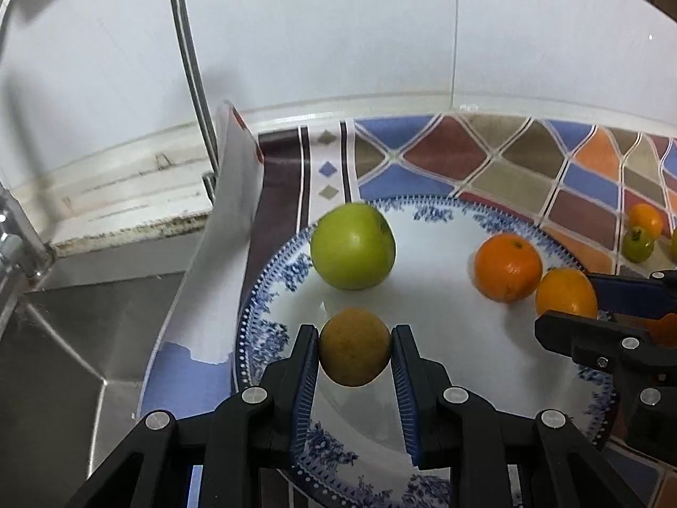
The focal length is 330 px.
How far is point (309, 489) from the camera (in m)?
0.104
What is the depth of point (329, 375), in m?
0.111
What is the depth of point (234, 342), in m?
0.157
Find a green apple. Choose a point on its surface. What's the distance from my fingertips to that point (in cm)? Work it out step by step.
Where the fingertips would meet: pixel (353, 336), depth ≈ 13.1 cm
Green apple: pixel (353, 248), depth ≈ 16.9 cm
Forward = object depth − fingertip depth = 16.9 − 13.1 = 3.8 cm
Right of the fingertips ≈ 0.0 cm
Down from the fingertips ≈ -3.6 cm
Total distance = √(forward² + right² + down²) = √(3.8² + 0.0² + (-3.6)²) = 5.2 cm
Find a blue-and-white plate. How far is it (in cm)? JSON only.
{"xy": [353, 467], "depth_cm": 11.4}
